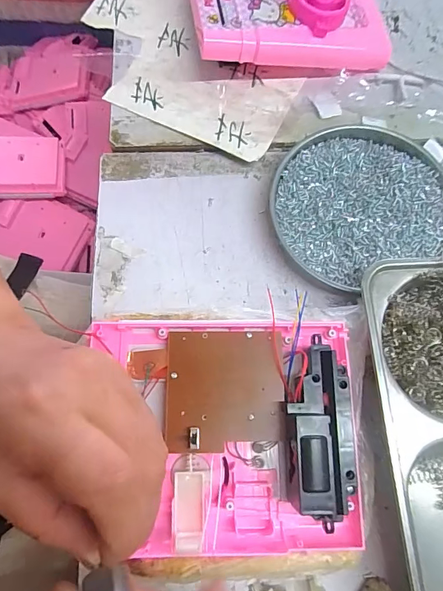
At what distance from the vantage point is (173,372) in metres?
0.255

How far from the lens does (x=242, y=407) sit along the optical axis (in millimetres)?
250

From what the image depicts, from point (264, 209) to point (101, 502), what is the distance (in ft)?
0.825

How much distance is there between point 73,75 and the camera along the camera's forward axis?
2.751 ft

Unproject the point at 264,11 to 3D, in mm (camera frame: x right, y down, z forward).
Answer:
(34, -225, 325)

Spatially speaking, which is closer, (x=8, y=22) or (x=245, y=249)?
(x=245, y=249)

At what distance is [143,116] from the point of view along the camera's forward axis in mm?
347

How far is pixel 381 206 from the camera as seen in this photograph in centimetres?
31.7

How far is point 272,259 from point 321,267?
3.8 cm

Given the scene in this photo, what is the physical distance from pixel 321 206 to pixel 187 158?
0.387ft

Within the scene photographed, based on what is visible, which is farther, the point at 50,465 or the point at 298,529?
the point at 298,529

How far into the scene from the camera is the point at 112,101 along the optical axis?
1.143 ft

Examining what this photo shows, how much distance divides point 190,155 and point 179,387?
198 millimetres

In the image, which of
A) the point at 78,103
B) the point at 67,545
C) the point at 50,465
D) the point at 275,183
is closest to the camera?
the point at 50,465

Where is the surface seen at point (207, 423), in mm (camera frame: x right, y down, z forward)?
(-8, 78, 247)

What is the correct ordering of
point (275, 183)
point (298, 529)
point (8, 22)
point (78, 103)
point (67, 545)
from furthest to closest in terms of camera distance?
point (8, 22) → point (78, 103) → point (275, 183) → point (298, 529) → point (67, 545)

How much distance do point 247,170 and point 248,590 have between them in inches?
11.96

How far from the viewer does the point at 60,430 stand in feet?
0.466

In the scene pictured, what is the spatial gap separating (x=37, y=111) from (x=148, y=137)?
65.0cm

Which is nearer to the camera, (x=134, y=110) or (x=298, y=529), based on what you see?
(x=298, y=529)

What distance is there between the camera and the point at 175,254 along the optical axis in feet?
1.046

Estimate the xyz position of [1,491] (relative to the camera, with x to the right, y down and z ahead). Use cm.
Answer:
(-9.0, 8.0, 16.5)

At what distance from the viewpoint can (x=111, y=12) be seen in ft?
1.258
